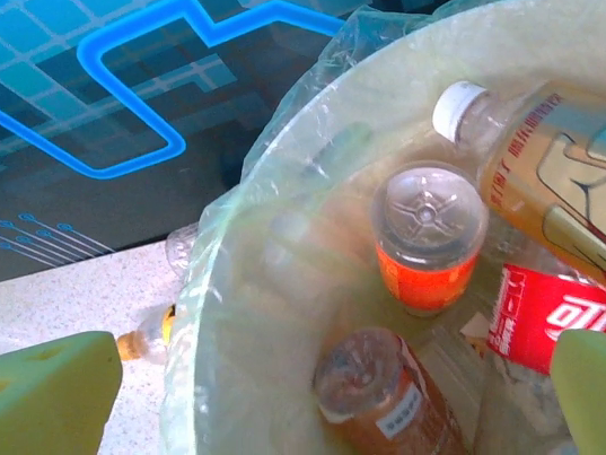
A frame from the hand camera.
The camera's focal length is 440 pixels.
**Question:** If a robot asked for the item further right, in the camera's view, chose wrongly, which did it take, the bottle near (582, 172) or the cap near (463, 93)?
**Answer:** The cap.

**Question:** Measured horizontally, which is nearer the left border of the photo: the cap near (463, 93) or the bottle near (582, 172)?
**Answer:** The cap.

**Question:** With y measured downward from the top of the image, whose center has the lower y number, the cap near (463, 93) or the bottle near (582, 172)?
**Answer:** The cap.

